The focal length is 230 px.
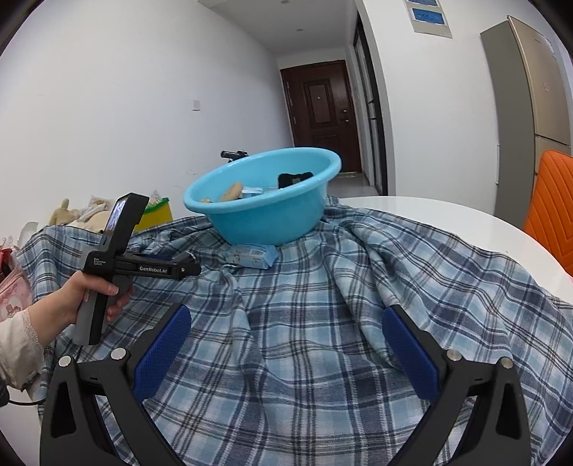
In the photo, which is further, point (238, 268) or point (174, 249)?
point (174, 249)

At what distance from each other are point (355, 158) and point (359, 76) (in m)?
1.657

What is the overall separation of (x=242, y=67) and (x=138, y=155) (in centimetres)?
181.5

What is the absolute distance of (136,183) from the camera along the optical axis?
2.851 ft

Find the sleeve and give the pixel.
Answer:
[13,347]

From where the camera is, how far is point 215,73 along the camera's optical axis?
147.2 cm

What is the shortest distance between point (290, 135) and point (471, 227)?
3.963 meters

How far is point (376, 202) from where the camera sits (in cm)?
53.1

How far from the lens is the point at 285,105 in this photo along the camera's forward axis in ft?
11.946

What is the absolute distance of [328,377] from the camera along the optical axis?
16.2 centimetres

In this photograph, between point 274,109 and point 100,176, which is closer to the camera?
point 100,176

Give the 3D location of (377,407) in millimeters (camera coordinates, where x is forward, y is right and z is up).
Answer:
(125, 71, -133)

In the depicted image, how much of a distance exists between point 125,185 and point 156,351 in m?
1.020

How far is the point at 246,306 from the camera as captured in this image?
0.270m

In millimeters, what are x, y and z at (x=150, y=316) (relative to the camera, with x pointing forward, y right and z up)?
(269, -198, -120)

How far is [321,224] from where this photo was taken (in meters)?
0.421

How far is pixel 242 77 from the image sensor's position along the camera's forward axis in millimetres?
1967
